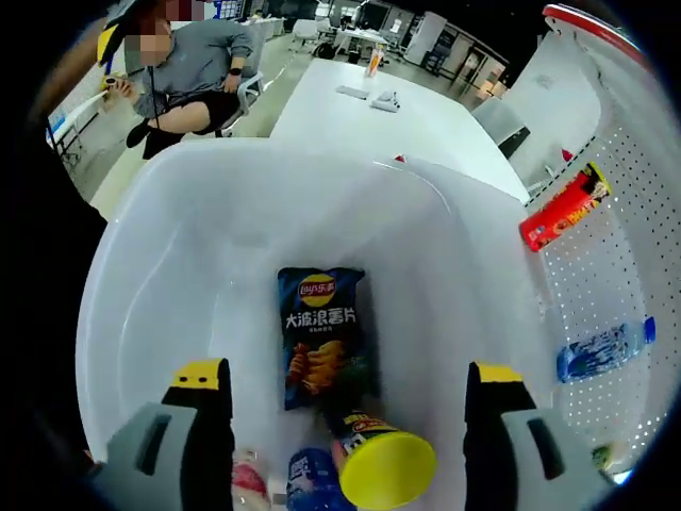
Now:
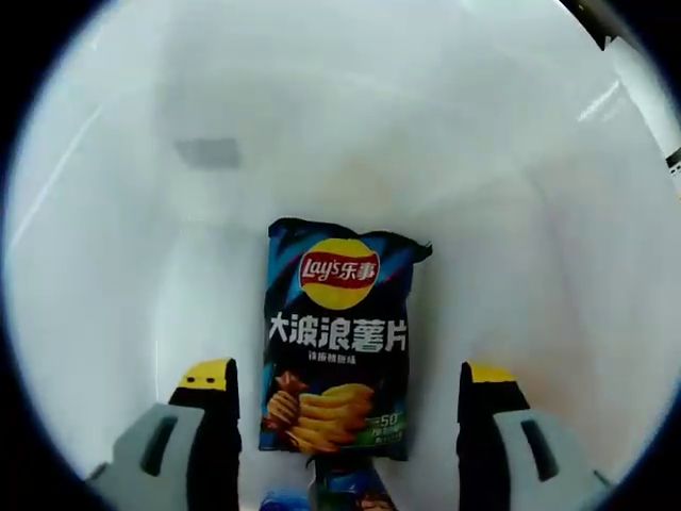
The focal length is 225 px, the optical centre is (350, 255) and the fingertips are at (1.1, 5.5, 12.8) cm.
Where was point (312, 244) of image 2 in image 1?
[303, 278]
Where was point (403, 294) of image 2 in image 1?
[350, 295]
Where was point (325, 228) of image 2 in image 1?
[307, 270]
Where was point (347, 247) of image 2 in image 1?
[319, 277]
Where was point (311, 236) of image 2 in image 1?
[301, 275]
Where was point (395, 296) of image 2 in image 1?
[346, 296]
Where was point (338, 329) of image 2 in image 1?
[321, 315]
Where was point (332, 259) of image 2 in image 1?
[313, 284]
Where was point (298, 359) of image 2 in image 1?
[303, 334]
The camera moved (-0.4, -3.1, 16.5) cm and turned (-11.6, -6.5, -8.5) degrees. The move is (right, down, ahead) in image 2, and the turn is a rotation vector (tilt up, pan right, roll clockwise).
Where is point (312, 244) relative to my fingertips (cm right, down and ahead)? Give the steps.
Match in image 1: (303, 278)
Lens distortion: too large to triangulate
Depth by eye ~ 15.6 cm
Right of the camera = (x - centre x) * depth / focal length = (312 - 350) * 15.6 / 225 = -2.6 cm
Down from the camera = (y - centre y) * depth / focal length = (244 - 255) * 15.6 / 225 = -0.8 cm
From the fingertips = (right, down, depth) - fingertips = (-2.6, -0.8, 15.6) - (1.1, 5.5, 12.8) = (-3.7, -6.3, 2.8) cm
Between the fingers? no
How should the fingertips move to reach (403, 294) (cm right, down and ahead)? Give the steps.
Match in image 1: (350, 295)
Lens distortion: small
Without the rotation = (350, 295) rotated by (11.6, 6.5, 8.5) degrees = (373, 251)
Disparity in y = 251 - 294 = -43 px
Pixels from centre = 251 - 255 = -4 px
Depth = (focal length * move down - pixels from centre * move ahead) / disparity = (225 * (-3.1) - (-4) * 16.5) / (-43) = (-697.5 - (-66)) / (-43) = -631.5 / (-43) = 14.7 cm
Right of the camera = (x - centre x) * depth / focal length = (403 - 350) * 14.7 / 225 = 3.5 cm
Down from the camera = (y - centre y) * depth / focal length = (294 - 255) * 14.7 / 225 = 2.5 cm
From the fingertips = (right, down, depth) - fingertips = (3.5, 2.5, 14.7) - (1.1, 5.5, 12.8) = (2.4, -3.0, 1.9) cm
Between the fingers? no
